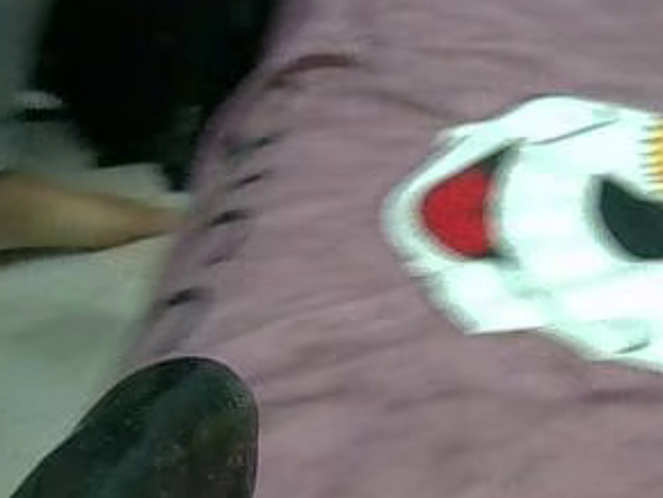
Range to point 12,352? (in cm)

Approximately 89.9 cm

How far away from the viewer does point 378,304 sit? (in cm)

Approximately 25.1 cm

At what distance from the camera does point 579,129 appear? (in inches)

Approximately 13.3 in

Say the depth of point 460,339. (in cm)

Approximately 23.0 cm

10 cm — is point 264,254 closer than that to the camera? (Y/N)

N

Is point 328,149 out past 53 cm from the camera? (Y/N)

N

